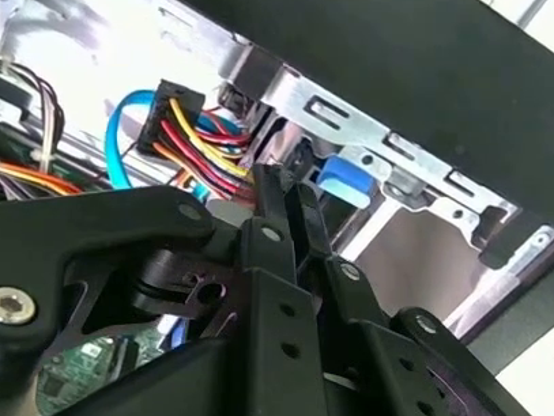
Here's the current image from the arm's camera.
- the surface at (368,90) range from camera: 5.5 inches
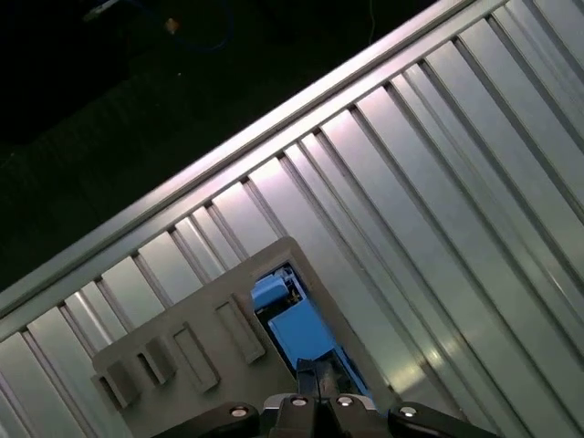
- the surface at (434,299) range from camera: 12.8 inches
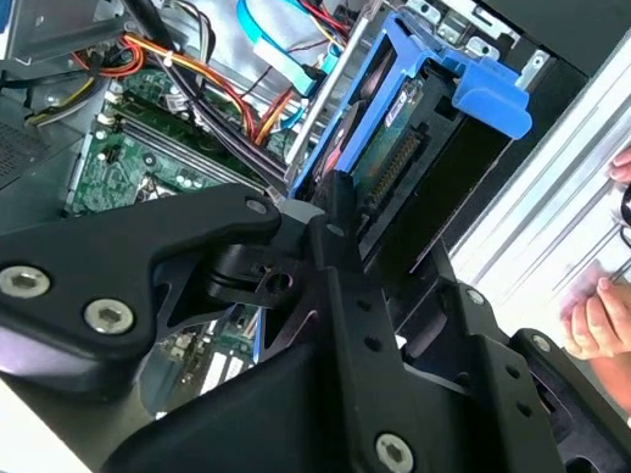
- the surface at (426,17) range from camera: 8.9 inches
